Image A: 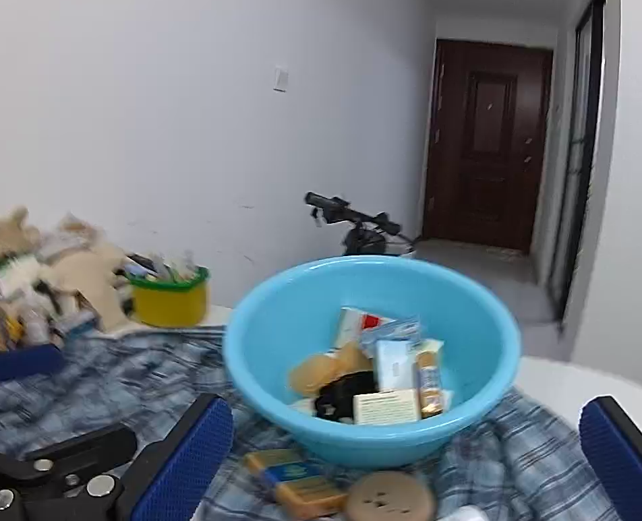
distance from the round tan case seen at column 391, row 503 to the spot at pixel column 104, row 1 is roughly 106.4 centimeters
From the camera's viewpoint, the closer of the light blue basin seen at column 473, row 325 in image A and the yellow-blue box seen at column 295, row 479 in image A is the yellow-blue box.
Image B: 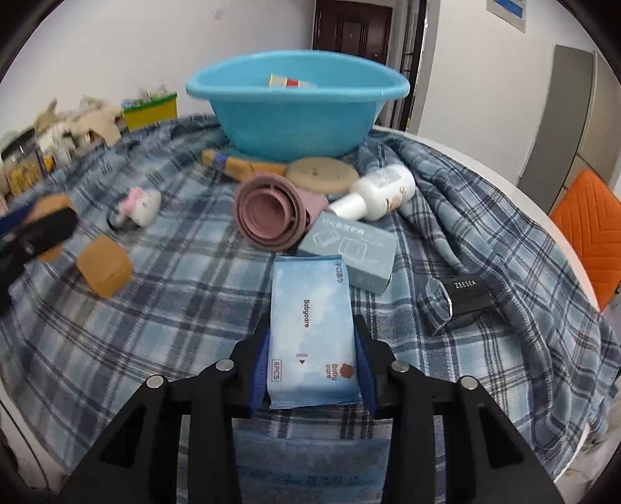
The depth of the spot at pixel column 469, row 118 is 109.6 centimeters.
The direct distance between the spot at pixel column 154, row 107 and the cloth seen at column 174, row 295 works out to 52.3 centimeters.
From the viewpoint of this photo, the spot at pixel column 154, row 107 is 38.2 centimeters away.
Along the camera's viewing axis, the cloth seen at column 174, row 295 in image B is 14.5 centimeters out.
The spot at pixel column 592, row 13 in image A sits 188.3 centimeters from the camera.
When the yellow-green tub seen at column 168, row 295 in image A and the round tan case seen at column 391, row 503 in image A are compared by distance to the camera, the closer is the round tan case.
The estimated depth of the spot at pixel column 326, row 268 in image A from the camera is 54.4 centimeters.
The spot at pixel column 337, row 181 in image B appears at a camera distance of 23.2 centimeters.
